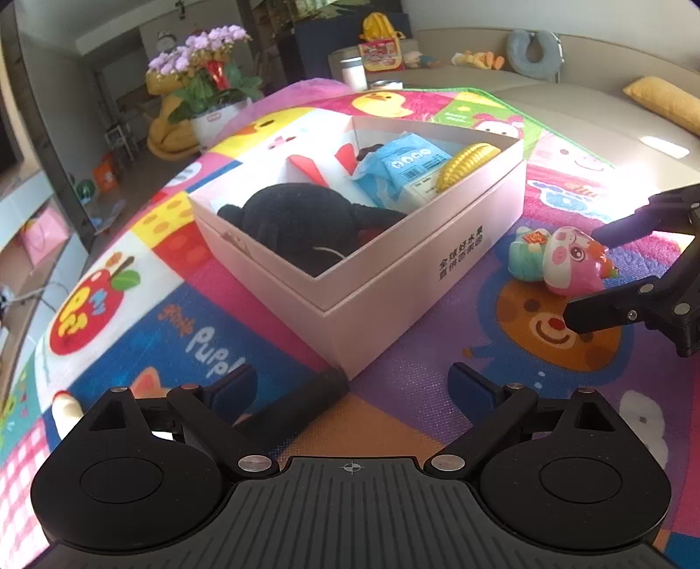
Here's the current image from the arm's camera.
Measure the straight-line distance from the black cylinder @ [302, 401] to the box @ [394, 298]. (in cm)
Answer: roughly 6.6 cm
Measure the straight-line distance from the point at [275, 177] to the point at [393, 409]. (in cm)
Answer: roughly 23.4 cm
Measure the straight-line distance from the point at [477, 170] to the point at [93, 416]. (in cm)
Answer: roughly 20.7 cm
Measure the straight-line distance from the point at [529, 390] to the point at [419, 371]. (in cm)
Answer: roughly 7.7 cm
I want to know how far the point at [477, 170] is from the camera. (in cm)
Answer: roughly 17.0 cm
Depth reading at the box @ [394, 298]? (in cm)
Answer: roughly 15.9 cm
